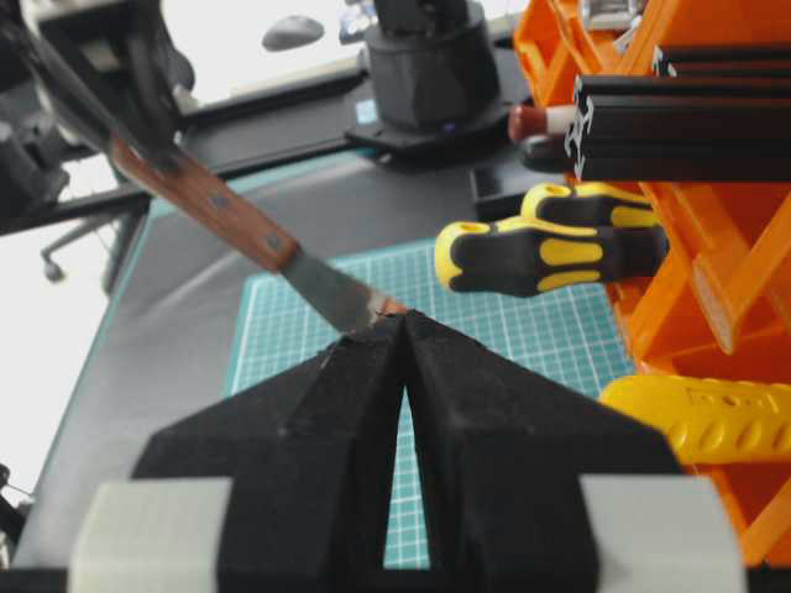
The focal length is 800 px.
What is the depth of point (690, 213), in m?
0.187
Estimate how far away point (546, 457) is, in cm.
7.3
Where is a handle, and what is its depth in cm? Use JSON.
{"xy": [517, 256], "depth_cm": 29.8}
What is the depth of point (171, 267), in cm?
69.1
